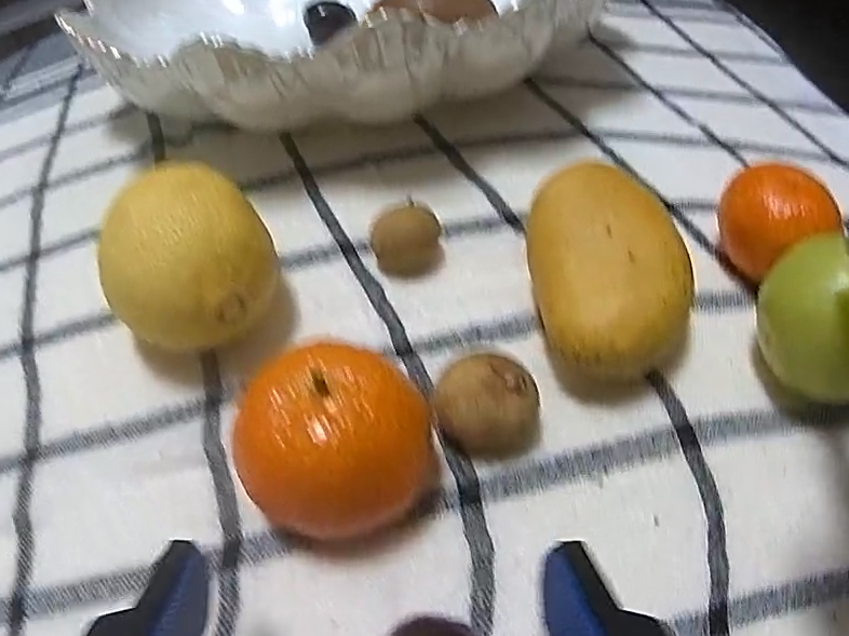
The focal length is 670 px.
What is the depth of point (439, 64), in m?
0.220
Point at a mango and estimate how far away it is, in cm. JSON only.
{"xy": [607, 282], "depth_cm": 16.7}
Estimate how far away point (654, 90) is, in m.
0.284
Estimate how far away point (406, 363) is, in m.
0.196
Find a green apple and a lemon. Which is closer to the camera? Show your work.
Green apple: at (814, 323), depth: about 14.7 cm
Lemon: at (186, 253), depth: about 17.2 cm
Depths: 14.7 < 17.2
Answer: green apple
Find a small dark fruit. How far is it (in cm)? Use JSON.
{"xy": [326, 15], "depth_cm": 30.6}
